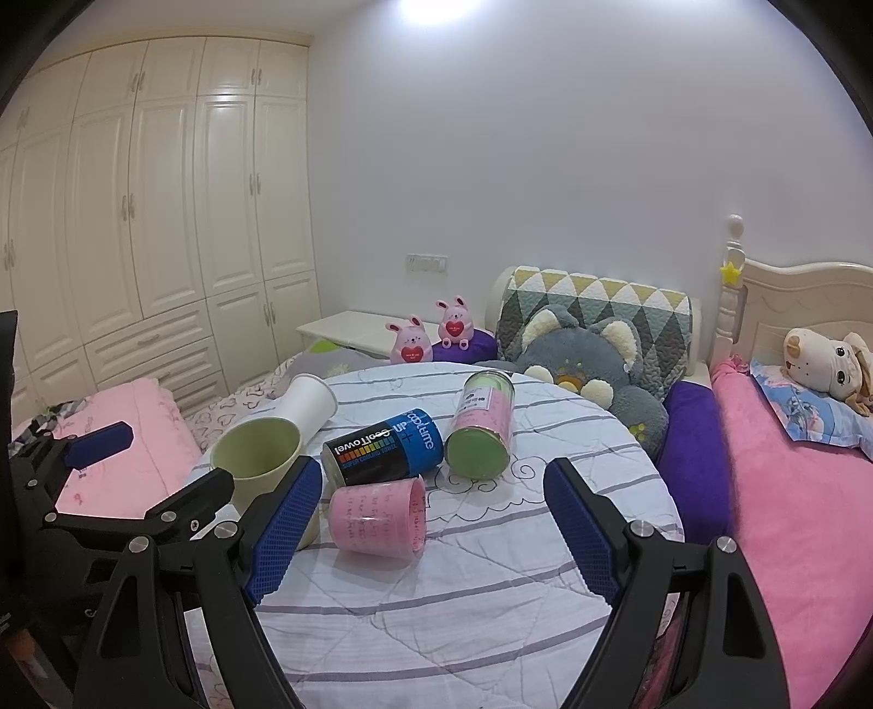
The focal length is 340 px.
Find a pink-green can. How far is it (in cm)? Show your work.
Location: (480, 432)
Opposite edges: (451, 422), (511, 426)
Size in pixels = √((511 − 451)² + (426 − 422)²) = 60 px
True size ≈ 5.9 cm
Depth = focal length × true size / size in pixels = 340 × 5.9 / 60 = 33.4 cm
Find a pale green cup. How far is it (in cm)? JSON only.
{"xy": [256, 451], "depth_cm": 25.9}
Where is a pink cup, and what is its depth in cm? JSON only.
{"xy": [380, 518], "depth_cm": 22.7}
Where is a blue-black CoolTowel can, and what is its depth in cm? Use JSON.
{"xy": [401, 446], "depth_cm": 30.6}
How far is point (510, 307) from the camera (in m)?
1.118
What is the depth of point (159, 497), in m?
0.520
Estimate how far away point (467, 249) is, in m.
1.358
